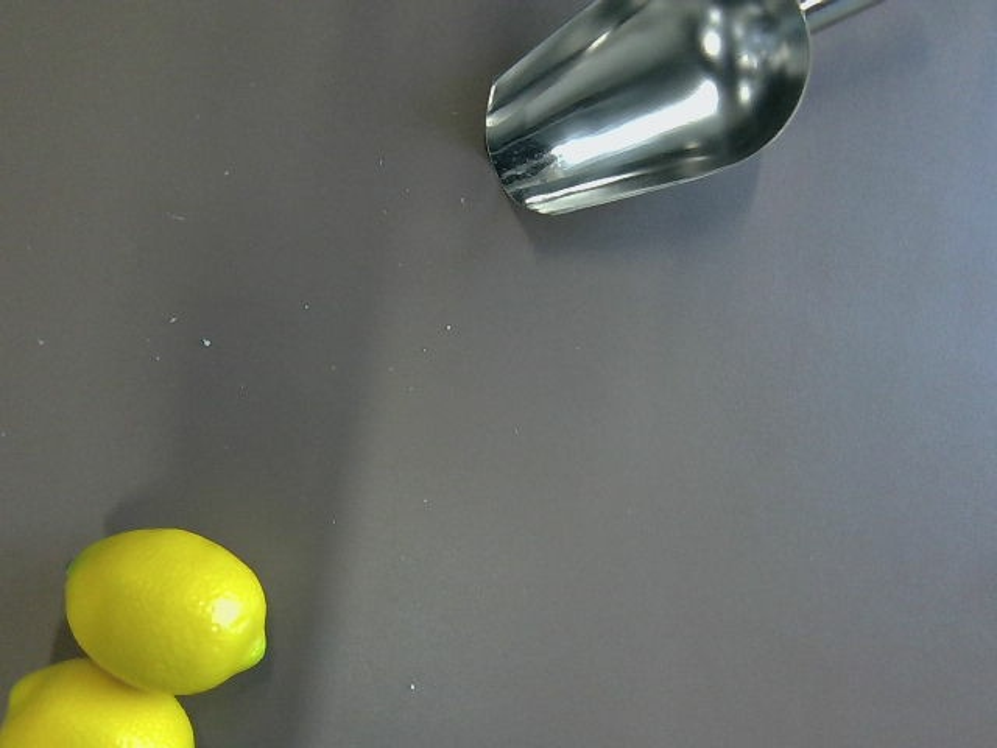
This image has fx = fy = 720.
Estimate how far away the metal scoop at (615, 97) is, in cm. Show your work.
Real size: about 15.0 cm
Opposite edges: (486, 132), (808, 46)
Size in pixels = sqrt((808 - 486)^2 + (132 - 46)^2) = 333 px
Distance from the camera = focal length * real size / size in pixels = 720 * 15.0 / 333 = 32.4 cm
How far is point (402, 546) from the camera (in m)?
0.36
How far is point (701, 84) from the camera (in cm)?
33.6
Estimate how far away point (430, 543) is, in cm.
36.3
